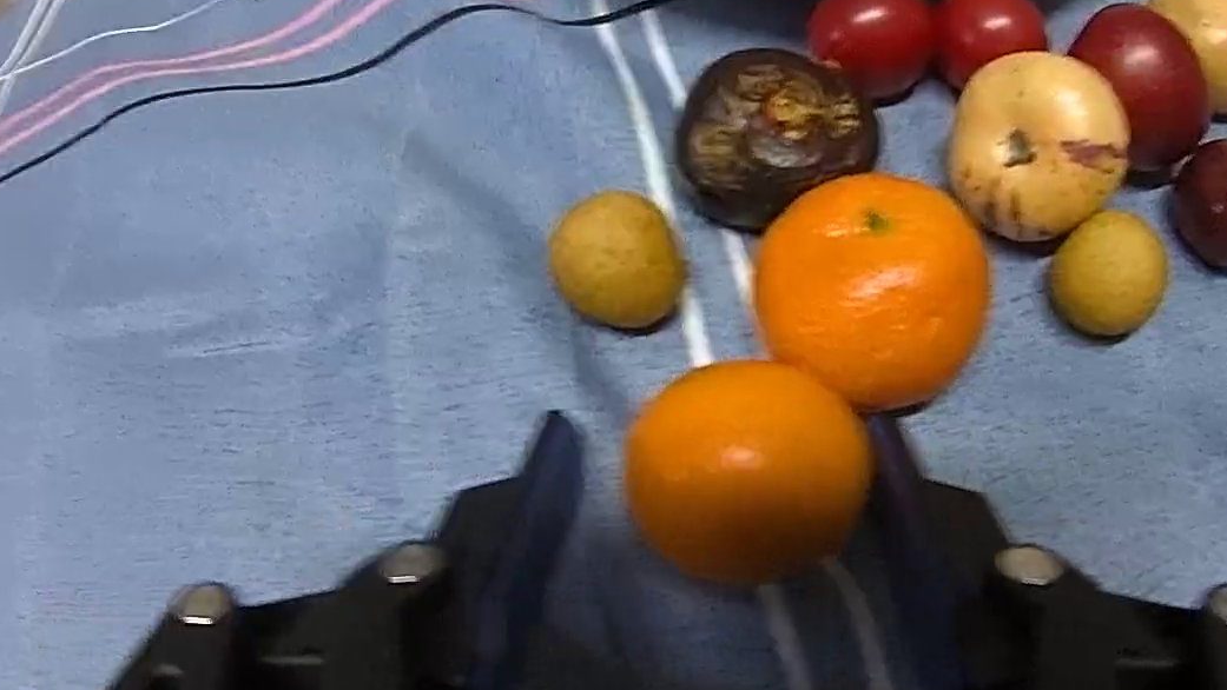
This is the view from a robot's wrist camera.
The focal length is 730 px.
sensor-to-small orange located at (746, 490) distance (cm): 10
grip width for the small orange located at (746, 490) (cm): 4
